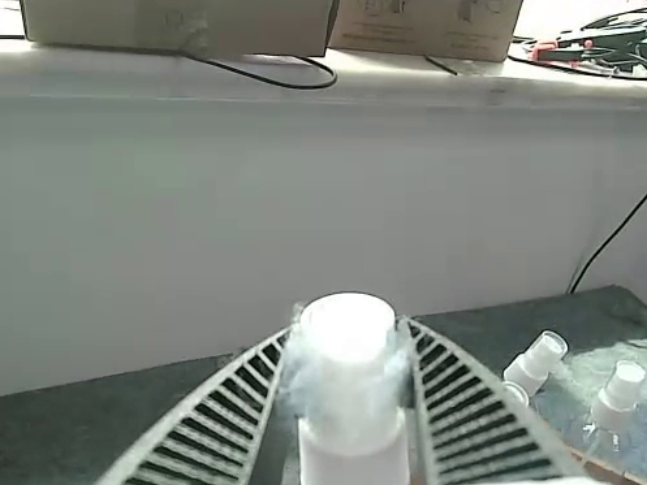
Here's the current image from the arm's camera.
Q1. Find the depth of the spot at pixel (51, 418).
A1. 18.1 in.

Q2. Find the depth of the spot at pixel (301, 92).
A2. 15.6 in.

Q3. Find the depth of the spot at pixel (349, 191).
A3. 19.9 in.

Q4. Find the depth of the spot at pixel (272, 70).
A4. 15.1 in.

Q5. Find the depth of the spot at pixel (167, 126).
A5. 16.5 in.

